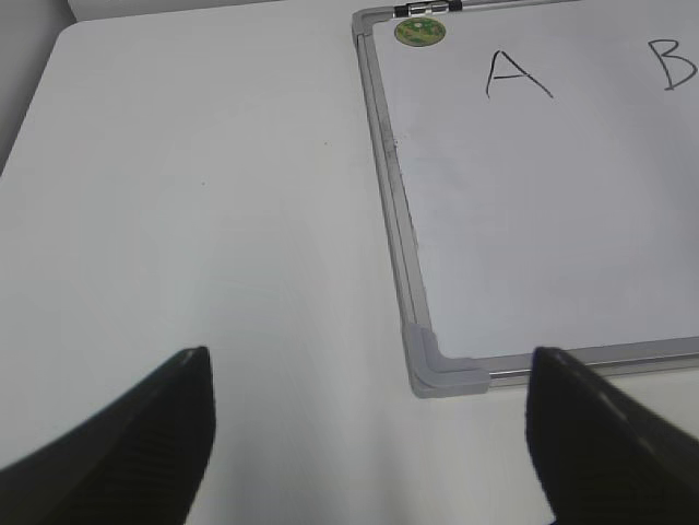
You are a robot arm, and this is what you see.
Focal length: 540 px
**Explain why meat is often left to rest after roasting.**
Resting helps the meat hold on to its juices when it is cut.

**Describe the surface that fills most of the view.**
It is a smooth, plain white surface, like a tabletop.

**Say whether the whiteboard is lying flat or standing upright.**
The whiteboard is lying flat.

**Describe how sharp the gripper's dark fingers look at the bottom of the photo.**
The dark fingers look blurry and out of focus.

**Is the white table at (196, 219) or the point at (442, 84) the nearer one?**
The white table at (196, 219).

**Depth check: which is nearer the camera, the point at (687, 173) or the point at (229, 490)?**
The point at (229, 490).

